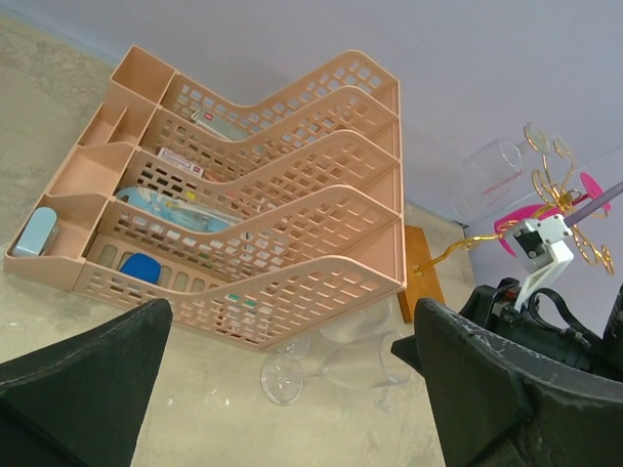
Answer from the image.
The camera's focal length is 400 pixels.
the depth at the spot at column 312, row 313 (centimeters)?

43.3 cm

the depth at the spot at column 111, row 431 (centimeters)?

10.2 cm

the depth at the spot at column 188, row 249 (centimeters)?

50.4 cm

